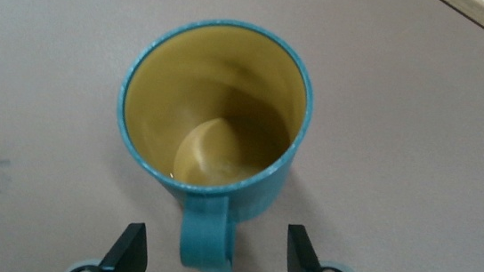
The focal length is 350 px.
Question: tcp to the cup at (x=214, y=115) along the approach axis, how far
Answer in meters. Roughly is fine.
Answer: Around 0.08 m forward.

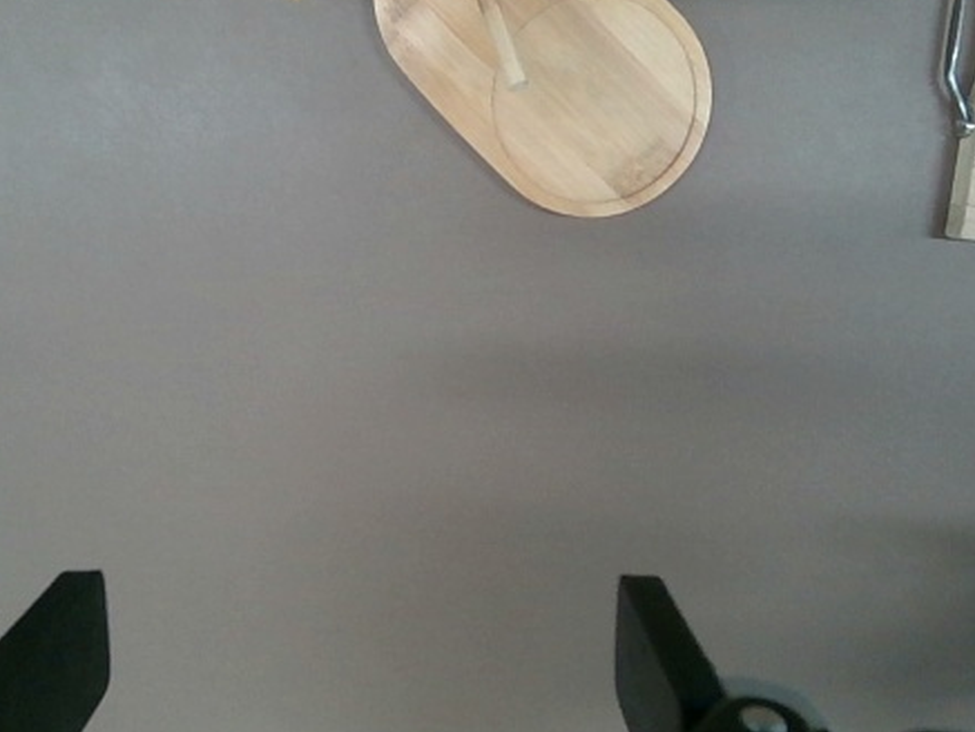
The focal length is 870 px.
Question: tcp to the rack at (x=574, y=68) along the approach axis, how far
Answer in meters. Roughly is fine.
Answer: Around 0.35 m forward.

